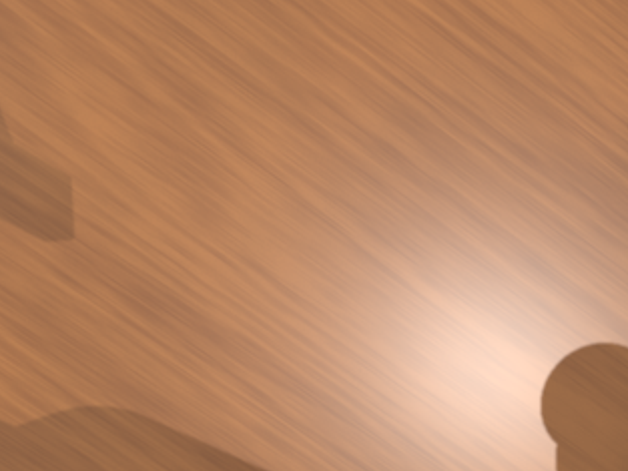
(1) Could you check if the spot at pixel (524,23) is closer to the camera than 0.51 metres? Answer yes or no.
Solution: yes
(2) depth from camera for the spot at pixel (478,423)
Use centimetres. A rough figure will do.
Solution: Approximately 27 centimetres.
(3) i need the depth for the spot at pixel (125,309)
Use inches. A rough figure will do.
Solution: Looks like 10 inches.
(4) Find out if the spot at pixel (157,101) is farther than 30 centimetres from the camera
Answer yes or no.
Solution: no
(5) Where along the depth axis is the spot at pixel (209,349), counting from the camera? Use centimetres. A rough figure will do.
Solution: I'd estimate 25 centimetres.
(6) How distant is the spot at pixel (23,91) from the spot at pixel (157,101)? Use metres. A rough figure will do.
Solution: ~0.04 metres
